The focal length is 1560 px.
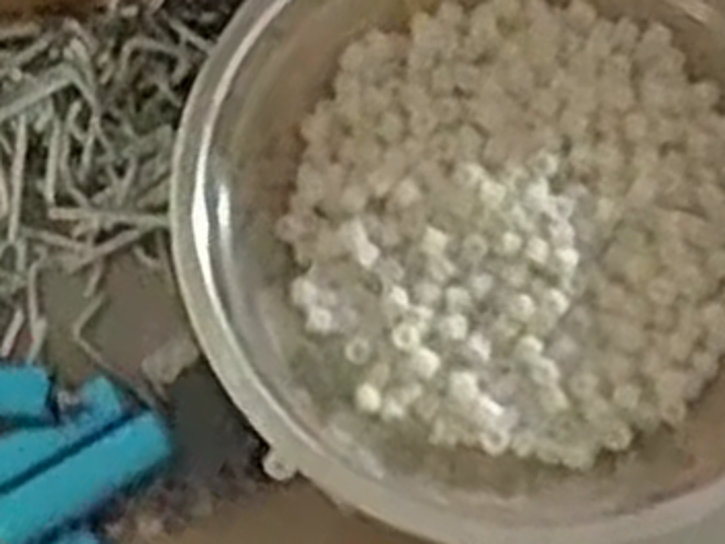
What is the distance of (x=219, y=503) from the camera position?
592mm

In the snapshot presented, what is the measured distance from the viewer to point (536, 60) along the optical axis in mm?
623

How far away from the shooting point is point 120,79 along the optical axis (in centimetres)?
61.6

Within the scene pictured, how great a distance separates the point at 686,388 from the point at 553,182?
0.310 feet

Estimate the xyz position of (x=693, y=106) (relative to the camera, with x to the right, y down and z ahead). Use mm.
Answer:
(131, -66, 616)

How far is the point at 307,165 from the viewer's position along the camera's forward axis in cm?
62.7

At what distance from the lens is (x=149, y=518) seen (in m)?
0.593

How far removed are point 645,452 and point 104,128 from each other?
0.805ft

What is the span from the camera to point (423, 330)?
0.611 metres

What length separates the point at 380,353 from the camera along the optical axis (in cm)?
61.3

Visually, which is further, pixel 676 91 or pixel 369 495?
pixel 676 91

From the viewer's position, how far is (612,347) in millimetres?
606

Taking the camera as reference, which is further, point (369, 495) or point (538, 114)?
point (538, 114)

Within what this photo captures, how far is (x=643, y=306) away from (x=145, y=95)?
0.212 m

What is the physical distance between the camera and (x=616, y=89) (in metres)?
0.617

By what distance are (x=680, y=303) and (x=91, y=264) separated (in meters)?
0.233

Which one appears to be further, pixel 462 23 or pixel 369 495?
pixel 462 23

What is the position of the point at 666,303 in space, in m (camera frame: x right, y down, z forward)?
(0.118, 0.012, 0.608)

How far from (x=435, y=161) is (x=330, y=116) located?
47 millimetres

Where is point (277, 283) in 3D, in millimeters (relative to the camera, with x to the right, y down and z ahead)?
(-34, 4, 624)

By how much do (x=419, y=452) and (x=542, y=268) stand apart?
3.36 inches
